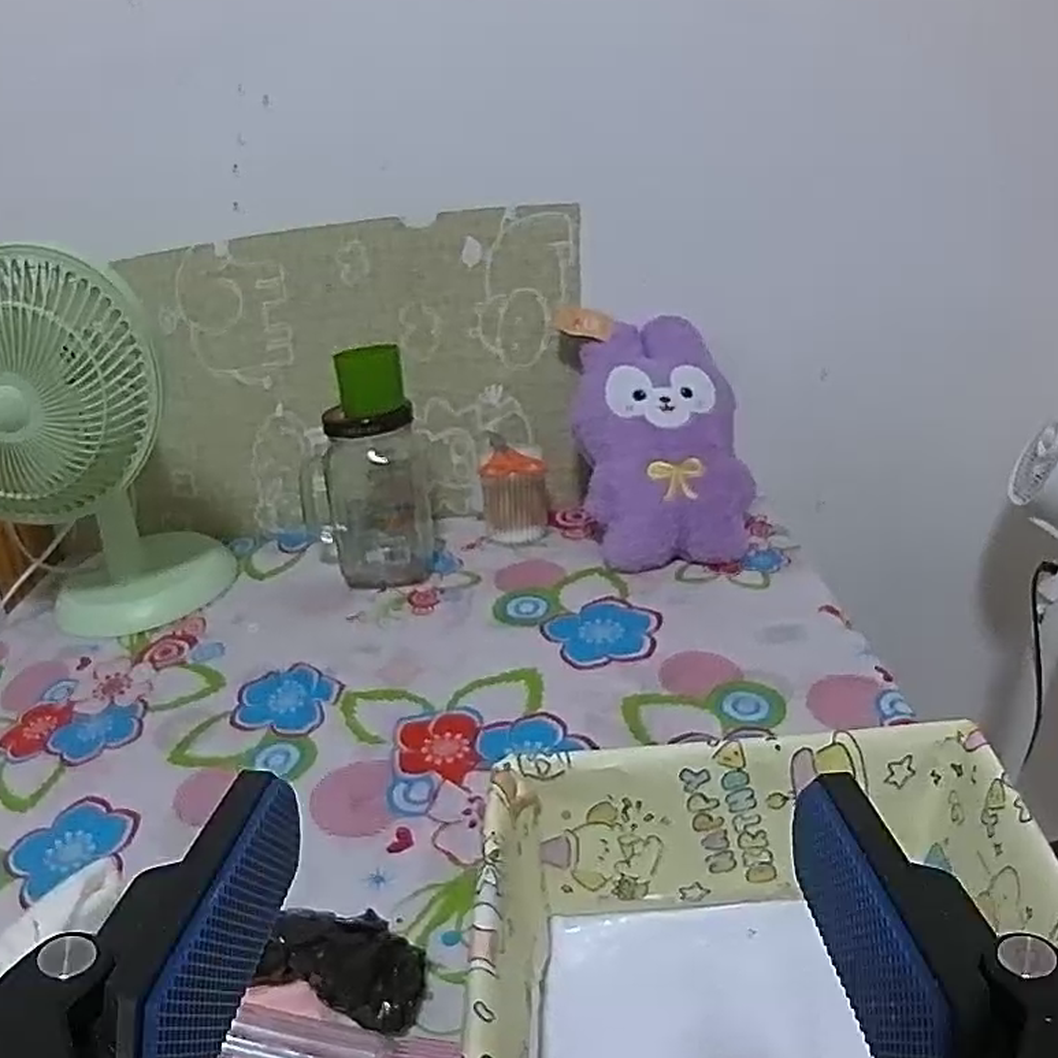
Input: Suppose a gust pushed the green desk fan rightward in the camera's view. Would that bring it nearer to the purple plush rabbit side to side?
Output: Yes
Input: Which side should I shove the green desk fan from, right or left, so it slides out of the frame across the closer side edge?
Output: Right
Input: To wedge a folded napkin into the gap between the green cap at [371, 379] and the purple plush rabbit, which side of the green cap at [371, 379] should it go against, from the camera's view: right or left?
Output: Right
